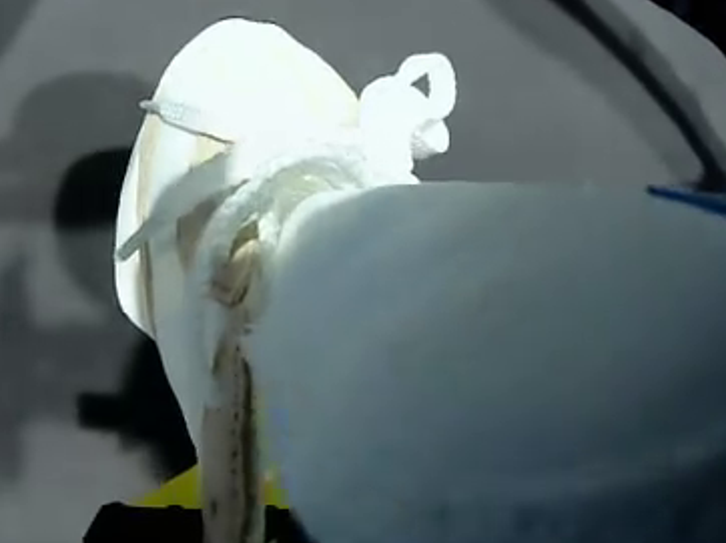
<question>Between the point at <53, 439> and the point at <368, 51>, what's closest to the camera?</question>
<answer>The point at <53, 439> is in front.</answer>
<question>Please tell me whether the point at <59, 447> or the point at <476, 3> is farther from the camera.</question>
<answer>Farther: the point at <476, 3></answer>
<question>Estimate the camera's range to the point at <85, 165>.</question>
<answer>0.168 m or so.</answer>
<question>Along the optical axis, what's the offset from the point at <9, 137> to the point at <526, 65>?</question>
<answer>0.091 m.</answer>
